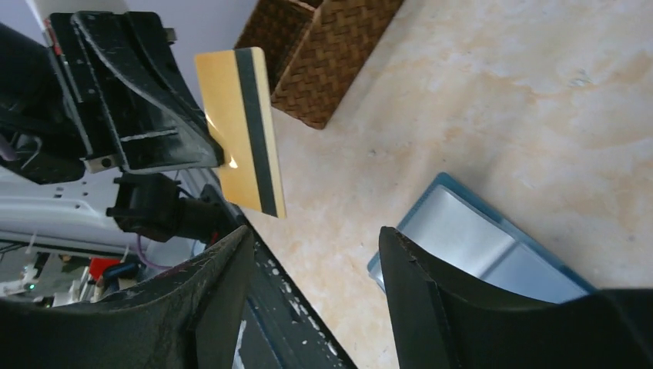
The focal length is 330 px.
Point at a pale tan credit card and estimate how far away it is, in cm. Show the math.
Pixel: (232, 73)
Opposite edges: (228, 51), (253, 208)
Span in pixels = sqrt((253 - 228)^2 + (208 - 51)^2) = 159 px
Actual span: about 8.2 cm
Distance = focal length * actual span / span in pixels = 330 * 8.2 / 159 = 17.0 cm
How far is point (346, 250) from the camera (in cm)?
32.3
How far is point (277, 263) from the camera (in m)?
0.404
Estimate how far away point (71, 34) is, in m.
0.196
